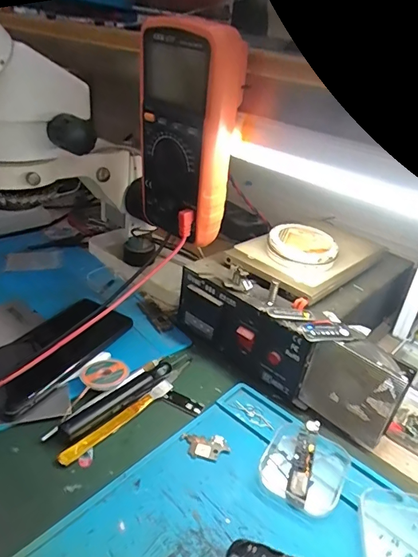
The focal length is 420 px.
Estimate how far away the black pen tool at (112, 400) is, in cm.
38.7
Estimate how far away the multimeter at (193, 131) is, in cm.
36.2
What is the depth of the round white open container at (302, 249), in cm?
45.9
